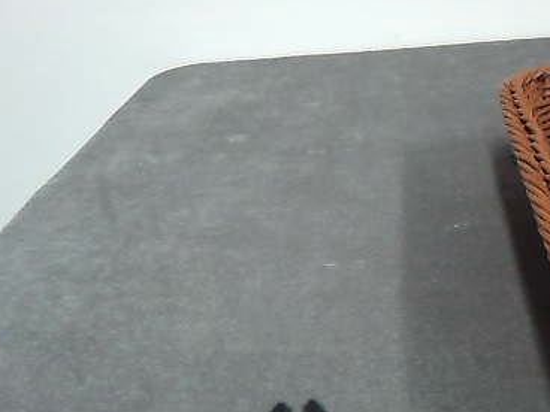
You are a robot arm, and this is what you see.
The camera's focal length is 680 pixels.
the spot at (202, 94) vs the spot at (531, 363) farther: The spot at (202, 94)
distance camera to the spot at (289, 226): 41.7 cm
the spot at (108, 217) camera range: 45.8 cm
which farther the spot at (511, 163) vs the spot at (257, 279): The spot at (511, 163)
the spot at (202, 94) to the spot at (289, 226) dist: 30.0 cm
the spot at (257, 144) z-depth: 53.9 cm
